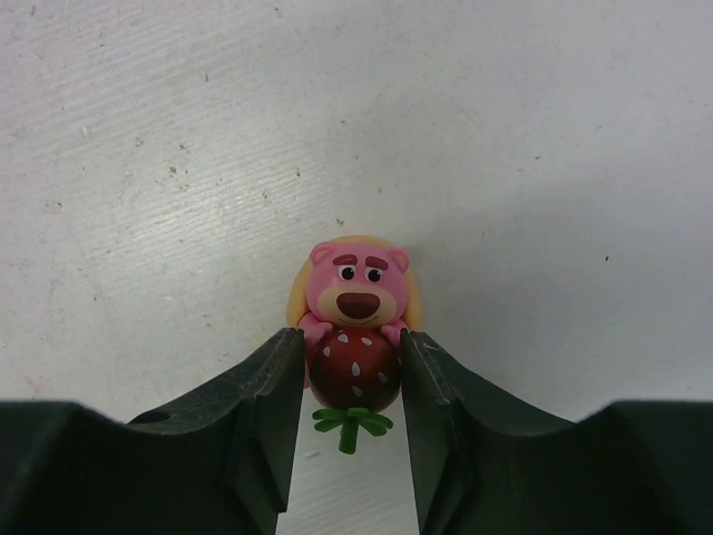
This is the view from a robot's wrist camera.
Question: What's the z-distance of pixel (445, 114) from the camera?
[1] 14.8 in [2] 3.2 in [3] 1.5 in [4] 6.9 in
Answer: [4] 6.9 in

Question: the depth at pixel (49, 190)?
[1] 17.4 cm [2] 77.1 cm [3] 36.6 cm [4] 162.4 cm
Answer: [1] 17.4 cm

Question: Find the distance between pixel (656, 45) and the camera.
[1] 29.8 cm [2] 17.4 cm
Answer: [2] 17.4 cm

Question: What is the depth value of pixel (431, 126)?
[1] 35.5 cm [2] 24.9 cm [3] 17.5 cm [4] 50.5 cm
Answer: [3] 17.5 cm

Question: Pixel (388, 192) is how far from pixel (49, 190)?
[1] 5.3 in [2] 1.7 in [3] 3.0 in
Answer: [1] 5.3 in

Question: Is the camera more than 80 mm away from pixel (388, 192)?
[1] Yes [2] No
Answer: [1] Yes

